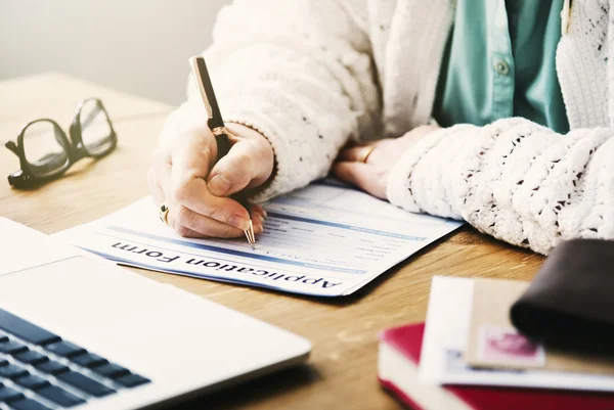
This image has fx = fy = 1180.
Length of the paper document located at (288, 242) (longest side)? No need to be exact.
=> 269 millimetres
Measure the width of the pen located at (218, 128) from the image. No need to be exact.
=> 11 millimetres
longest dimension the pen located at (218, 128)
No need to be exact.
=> 145 millimetres
